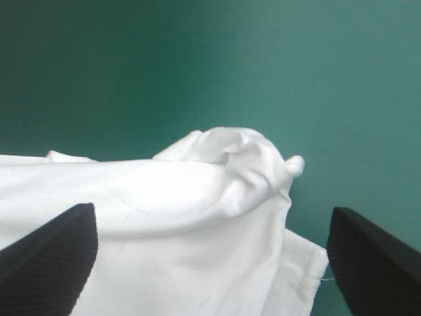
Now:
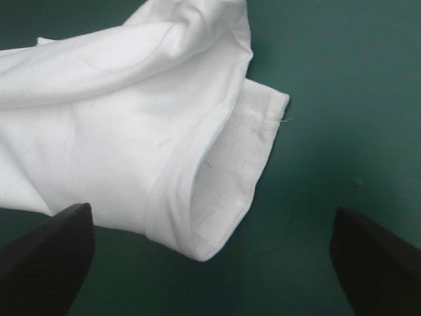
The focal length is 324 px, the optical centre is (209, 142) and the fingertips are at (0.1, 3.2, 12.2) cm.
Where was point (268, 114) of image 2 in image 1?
[310, 272]
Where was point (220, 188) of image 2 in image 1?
out of view
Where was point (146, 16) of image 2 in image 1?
[185, 153]
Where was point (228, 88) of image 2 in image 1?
[272, 241]
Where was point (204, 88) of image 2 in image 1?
[247, 239]
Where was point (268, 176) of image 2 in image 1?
out of view
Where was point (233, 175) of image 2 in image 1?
out of view
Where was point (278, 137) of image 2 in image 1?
[318, 295]
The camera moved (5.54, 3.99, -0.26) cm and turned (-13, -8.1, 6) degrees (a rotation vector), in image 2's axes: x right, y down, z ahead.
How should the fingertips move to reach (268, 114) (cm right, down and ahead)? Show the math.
Match in image 1: (310, 272)
Lens distortion: small
With the camera's turn undone = (310, 272) rotated by (13, 8.1, -6) degrees = (365, 184)
Parallax in x = 365 - 268 = 97 px
Pixels from centre = 365 - 209 = 156 px
Depth = (focal length · move right - pixels from centre · move ahead) / parallax = (324 · 5.54 - 156 · (-0.26)) / 97 = (1794.96 - (-40.56)) / 97 = 1835.52 / 97 = 18.9 cm
Right of the camera = (x - centre x) · depth / focal length = (268 - 209) · 18.9 / 324 = 3.4 cm
Down from the camera = (y - centre y) · depth / focal length = (114 - 142) · 18.9 / 324 = -1.6 cm
Offset = (right, down, depth) - fingertips = (3.4, -1.6, 18.9) - (0.1, 3.2, 12.2) = (3.3, -4.8, 6.7) cm
Is that point where the fingertips would close? no
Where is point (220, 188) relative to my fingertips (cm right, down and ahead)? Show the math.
Match in image 1: out of view, so can't triangulate
Depth by eye ≈ 20.1 cm
Right of the camera = (x - centre x) · depth / focal length = (220 - 209) · 20.1 / 324 = 0.7 cm
Down from the camera = (y - centre y) · depth / focal length = (188 - 142) · 20.1 / 324 = 2.9 cm
Offset = (right, down, depth) - fingertips = (0.7, 2.9, 20.1) - (0.1, 3.2, 12.2) = (0.6, -0.3, 7.9) cm
Is that point where the fingertips would close? no
